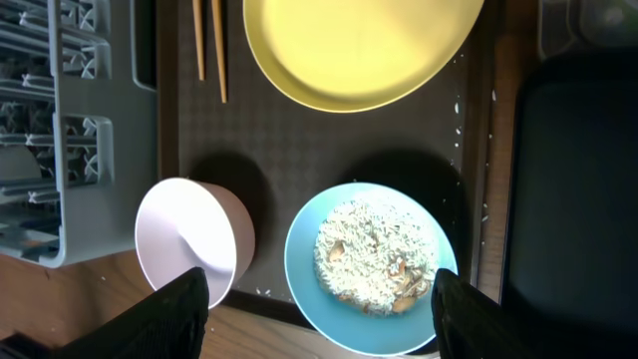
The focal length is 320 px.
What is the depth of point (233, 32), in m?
0.298
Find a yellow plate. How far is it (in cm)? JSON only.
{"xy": [349, 53], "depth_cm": 25.6}
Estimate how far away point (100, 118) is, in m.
0.290
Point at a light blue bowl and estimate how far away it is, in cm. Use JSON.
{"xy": [391, 335], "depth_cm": 23.6}
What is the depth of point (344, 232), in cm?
25.9
